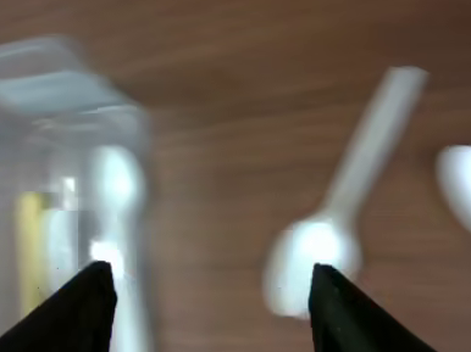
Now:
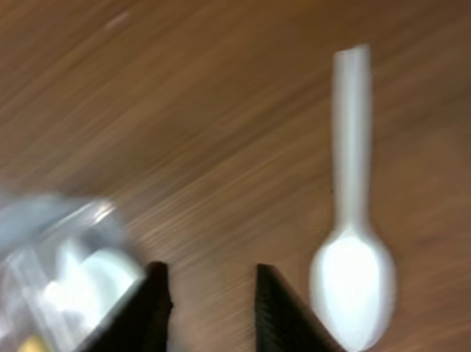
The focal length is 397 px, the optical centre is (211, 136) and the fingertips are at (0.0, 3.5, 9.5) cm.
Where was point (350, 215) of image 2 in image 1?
[339, 206]
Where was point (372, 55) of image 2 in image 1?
[427, 82]
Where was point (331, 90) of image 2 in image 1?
[371, 96]
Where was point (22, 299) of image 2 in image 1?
[41, 160]
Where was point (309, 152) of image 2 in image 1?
[326, 140]
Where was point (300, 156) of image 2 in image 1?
[317, 140]
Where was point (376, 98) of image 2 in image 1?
[413, 118]
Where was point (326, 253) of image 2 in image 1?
[302, 228]
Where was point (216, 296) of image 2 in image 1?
[193, 225]
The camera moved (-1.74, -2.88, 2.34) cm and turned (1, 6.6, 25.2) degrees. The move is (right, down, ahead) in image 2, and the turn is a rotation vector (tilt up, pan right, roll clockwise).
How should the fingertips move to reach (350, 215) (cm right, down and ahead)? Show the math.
Same point in image 1: (339, 206)
Lens distortion: small
With the camera's turn undone = (339, 206) rotated by (-1, -6.6, -25.2) degrees = (310, 161)
Disparity in y = 161 - 215 = -54 px
Pixels from centre = 161 - 136 = 25 px
Depth = (focal length · move down - pixels from centre · move ahead) / disparity = (397 · (-2.88) - 25 · 2.34) / (-54) = (-1143.36 - 58.5) / (-54) = -1201.86 / (-54) = 22.3 cm
Right of the camera = (x - centre x) · depth / focal length = (350 - 211) · 22.3 / 397 = 7.8 cm
Down from the camera = (y - centre y) · depth / focal length = (215 - 136) · 22.3 / 397 = 4.4 cm
From the fingertips = (right, down, depth) - fingertips = (7.8, 4.4, 22.3) - (0.0, 3.5, 9.5) = (7.8, 0.9, 12.8) cm
Between the fingers? no
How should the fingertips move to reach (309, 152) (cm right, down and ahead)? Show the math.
Same point in image 1: (326, 140)
Lens distortion: small
With the camera's turn undone = (326, 140) rotated by (-1, -6.6, -25.2) degrees = (272, 108)
Disparity in y = 108 - 152 = -44 px
Pixels from centre = 108 - 136 = -28 px
Depth = (focal length · move down - pixels from centre · move ahead) / disparity = (397 · (-2.88) - (-28) · 2.34) / (-44) = (-1143.36 - (-65.52)) / (-44) = -1077.84 / (-44) = 24.5 cm
Right of the camera = (x - centre x) · depth / focal length = (309 - 211) · 24.5 / 397 = 6.0 cm
Down from the camera = (y - centre y) · depth / focal length = (152 - 136) · 24.5 / 397 = 1.0 cm
From the fingertips = (right, down, depth) - fingertips = (6.0, 1.0, 24.5) - (0.0, 3.5, 9.5) = (6.0, -2.5, 15.0) cm
Between the fingers? no
